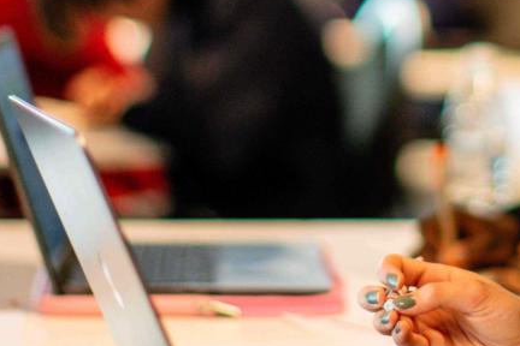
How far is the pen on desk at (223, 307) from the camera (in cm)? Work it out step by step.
Endpoints: (199, 306), (241, 311)
Real size ~ 4.4 cm
Size in pixels = sqrt((241 - 199)**2 + (311 - 306)**2) = 42 px
Focal length ~ 1510 px
Distance = focal length * real size / size in pixels = 1510 * 4.4 / 42 = 158.2 cm
